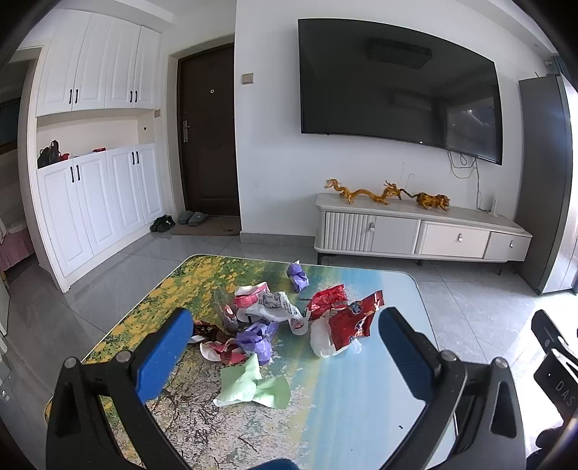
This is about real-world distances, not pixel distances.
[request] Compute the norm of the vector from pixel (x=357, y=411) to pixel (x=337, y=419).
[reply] 0.027 m
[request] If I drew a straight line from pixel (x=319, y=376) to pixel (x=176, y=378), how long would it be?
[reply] 0.202 m
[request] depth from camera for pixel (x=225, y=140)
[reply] 2.028 m
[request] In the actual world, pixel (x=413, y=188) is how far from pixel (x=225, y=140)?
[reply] 1.777 m
